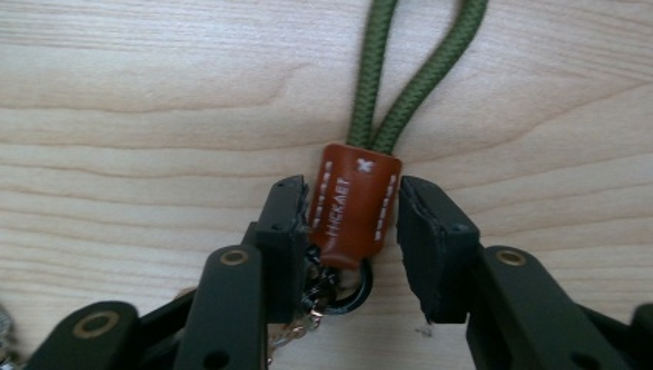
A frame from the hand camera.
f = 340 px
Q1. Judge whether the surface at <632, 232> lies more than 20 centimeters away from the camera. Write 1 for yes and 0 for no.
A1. 0

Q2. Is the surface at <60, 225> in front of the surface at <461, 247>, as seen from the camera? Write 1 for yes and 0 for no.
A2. 0

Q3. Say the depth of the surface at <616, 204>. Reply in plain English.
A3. The camera is 11.4 centimeters from the surface at <616, 204>.

